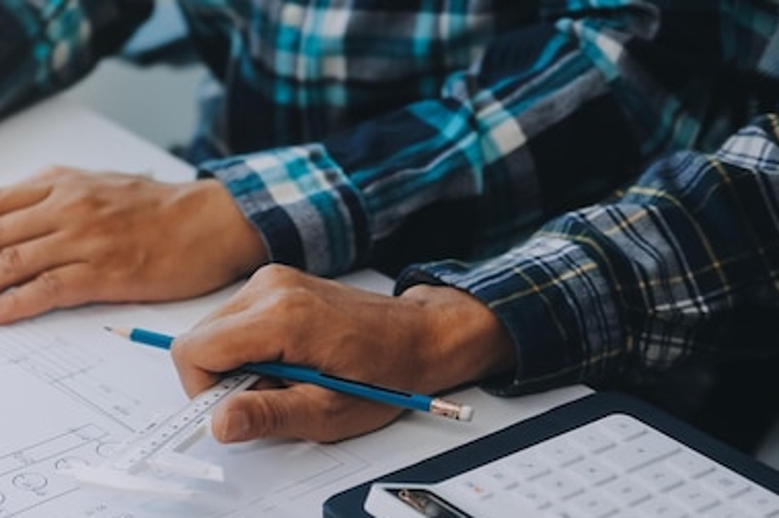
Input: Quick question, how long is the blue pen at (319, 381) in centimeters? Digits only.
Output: 18.1
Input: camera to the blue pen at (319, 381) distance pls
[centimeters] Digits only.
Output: 114.2
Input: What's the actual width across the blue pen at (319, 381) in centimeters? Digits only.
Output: 0.6
